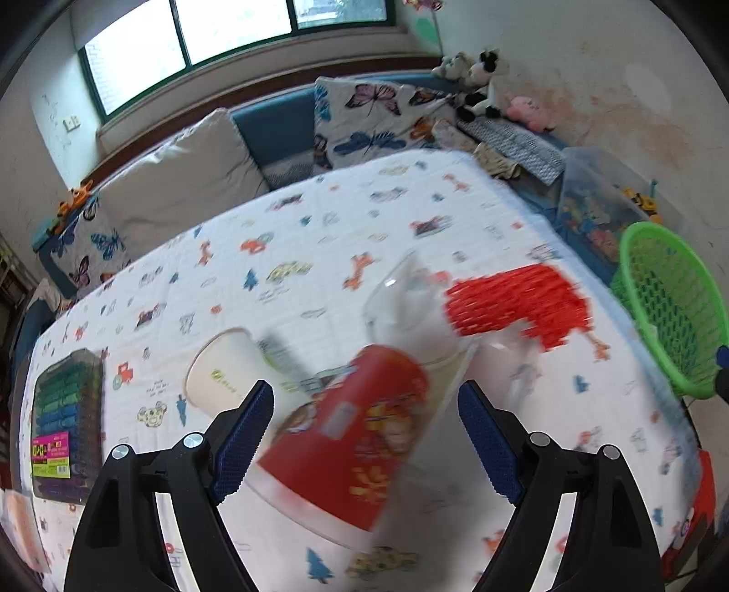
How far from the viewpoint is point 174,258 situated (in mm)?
347

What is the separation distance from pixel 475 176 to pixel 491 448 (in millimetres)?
422

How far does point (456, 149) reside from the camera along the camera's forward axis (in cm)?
87.8

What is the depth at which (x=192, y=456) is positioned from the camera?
6.1 cm

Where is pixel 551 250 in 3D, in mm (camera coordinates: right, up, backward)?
(226, 72, -278)

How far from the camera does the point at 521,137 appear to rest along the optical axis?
0.790m

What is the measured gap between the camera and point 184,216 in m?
0.783

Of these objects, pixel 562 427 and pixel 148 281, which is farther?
pixel 148 281

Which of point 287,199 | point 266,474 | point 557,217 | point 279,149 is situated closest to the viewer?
point 266,474

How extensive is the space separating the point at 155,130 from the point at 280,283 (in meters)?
1.352

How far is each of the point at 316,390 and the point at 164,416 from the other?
0.167 meters

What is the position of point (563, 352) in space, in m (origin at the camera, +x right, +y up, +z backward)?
(0.183, -0.039, -0.209)

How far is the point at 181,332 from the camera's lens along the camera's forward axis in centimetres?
26.8

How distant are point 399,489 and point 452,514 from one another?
0.145ft

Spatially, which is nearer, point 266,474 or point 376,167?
point 266,474

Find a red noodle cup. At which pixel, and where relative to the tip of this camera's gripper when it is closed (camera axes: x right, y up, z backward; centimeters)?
(346,451), offset (-0.8, -3.4, 0.7)

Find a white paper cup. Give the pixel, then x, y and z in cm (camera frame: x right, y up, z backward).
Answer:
[228,369], at (-9.1, -4.0, -17.1)

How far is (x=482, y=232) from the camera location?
304 mm

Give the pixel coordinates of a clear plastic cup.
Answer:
(410, 305)

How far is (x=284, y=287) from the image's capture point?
28.6cm

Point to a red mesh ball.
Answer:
[515,305]
